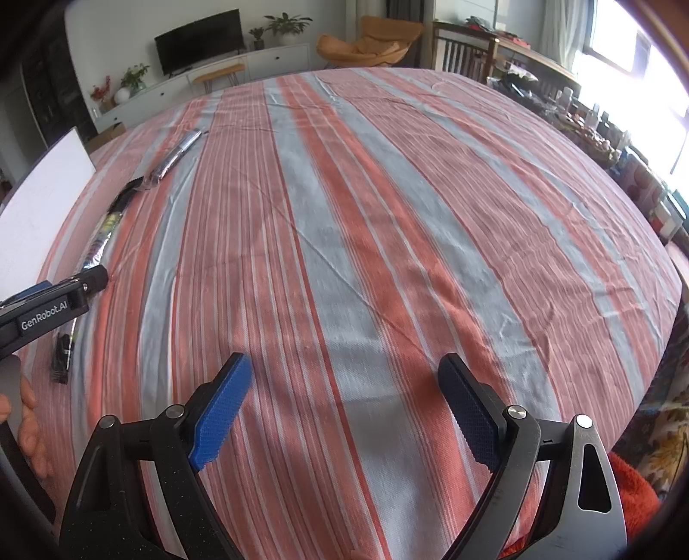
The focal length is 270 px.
- estimated depth of the spot at (x=312, y=380) (cm): 11.6
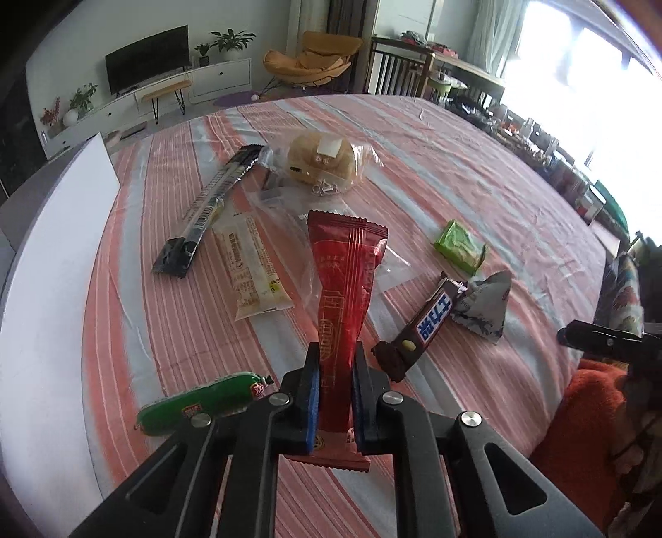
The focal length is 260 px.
- estimated depth of the spot at (x=250, y=197) (cm): 27.8
